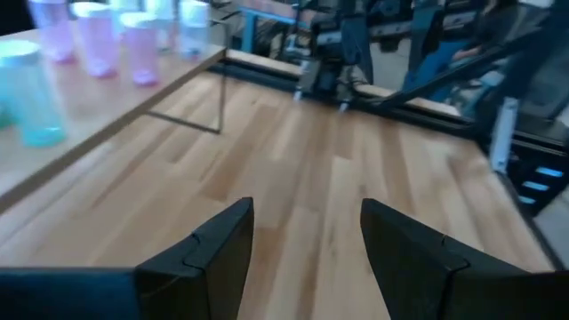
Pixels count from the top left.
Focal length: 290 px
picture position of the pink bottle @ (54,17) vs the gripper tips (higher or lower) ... higher
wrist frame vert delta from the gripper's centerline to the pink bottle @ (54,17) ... up 91 mm
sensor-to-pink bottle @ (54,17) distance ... 259 mm
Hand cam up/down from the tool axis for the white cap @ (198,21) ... up
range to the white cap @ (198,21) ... 336 mm
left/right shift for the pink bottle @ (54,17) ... left 221 mm
